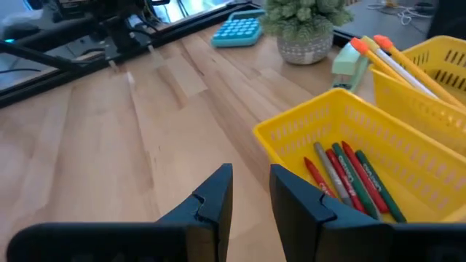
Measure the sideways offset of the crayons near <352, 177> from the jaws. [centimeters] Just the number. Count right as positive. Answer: 10.6
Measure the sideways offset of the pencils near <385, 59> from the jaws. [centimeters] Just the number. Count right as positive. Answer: 16.5
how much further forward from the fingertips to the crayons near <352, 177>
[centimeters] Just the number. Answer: 10.4
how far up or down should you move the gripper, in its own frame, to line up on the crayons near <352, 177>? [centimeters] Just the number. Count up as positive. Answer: -6.6
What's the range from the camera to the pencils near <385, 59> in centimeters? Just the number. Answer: 27.0
